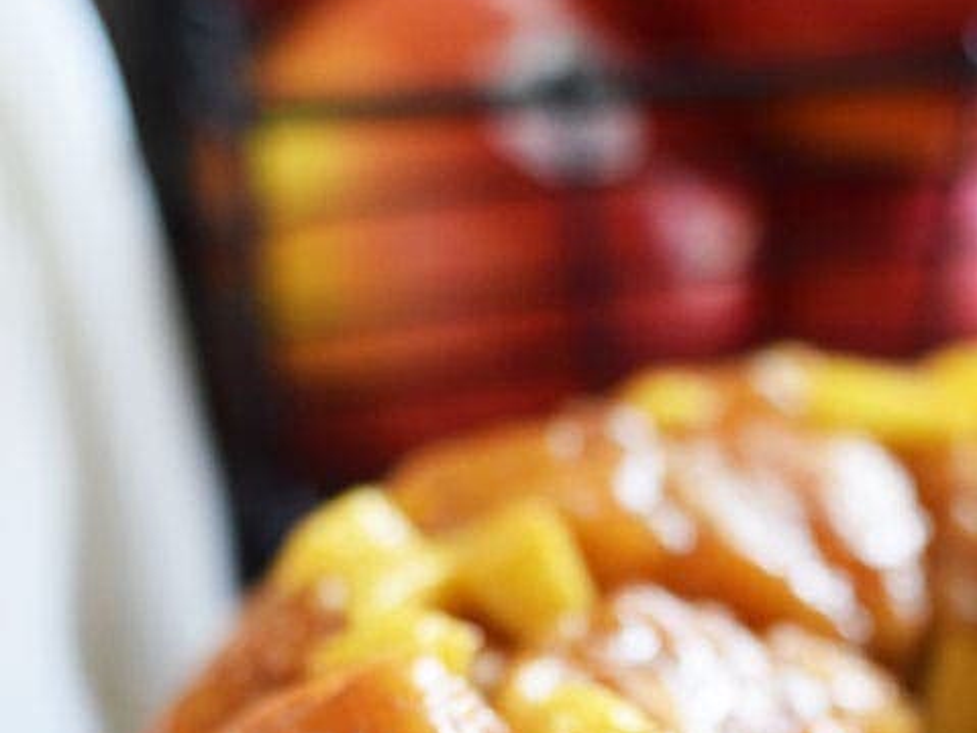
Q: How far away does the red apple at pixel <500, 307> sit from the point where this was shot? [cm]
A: about 58.0 cm
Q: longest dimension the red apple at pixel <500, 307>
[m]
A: about 0.075 m
